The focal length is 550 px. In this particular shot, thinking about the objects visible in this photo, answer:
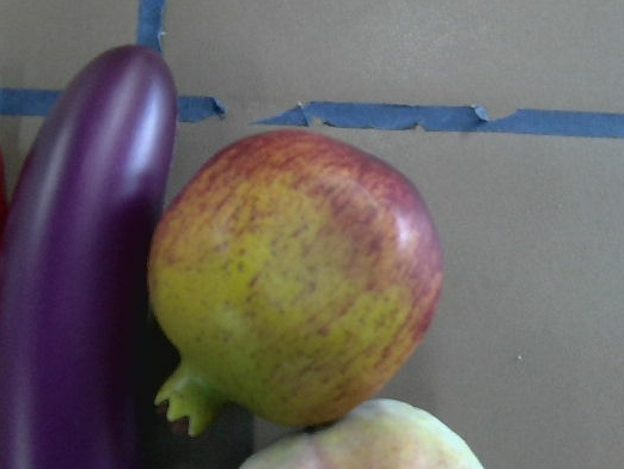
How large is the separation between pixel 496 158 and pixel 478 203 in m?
0.019

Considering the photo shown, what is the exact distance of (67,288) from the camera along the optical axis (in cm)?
15.0

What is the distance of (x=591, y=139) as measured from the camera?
212 millimetres

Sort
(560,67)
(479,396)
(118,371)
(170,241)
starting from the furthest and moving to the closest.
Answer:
(560,67) → (479,396) → (118,371) → (170,241)

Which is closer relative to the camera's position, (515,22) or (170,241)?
(170,241)

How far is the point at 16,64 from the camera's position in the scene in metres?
0.200

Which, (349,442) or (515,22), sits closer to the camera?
(349,442)

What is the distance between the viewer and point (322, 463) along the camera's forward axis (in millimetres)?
131

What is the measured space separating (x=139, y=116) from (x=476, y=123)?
0.400 feet

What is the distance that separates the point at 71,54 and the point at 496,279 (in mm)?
175

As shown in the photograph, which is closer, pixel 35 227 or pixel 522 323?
pixel 35 227

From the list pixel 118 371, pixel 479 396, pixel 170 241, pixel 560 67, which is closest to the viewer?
pixel 170 241

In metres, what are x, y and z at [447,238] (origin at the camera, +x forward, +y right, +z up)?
(0.200, 0.049, -0.002)

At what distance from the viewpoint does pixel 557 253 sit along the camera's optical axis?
20.2 cm

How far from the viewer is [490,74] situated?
0.700ft

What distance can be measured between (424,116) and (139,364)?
133 mm

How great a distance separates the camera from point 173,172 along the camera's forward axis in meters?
0.196

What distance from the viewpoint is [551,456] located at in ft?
0.618

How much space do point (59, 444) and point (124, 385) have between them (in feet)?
0.071

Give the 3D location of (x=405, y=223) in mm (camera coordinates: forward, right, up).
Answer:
(131, 22, 3)

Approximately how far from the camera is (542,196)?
8.09 inches

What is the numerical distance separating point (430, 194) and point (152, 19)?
0.402 ft

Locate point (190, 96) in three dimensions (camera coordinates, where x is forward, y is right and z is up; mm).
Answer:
(203, -44, 51)
